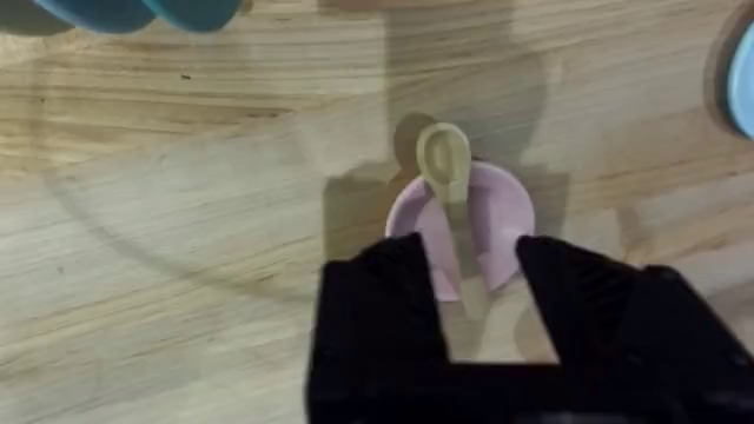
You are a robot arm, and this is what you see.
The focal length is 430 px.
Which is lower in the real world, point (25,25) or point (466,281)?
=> It's point (466,281).
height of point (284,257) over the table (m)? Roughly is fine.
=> Its height is 0.00m.
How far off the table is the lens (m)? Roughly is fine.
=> It's 0.21m up.
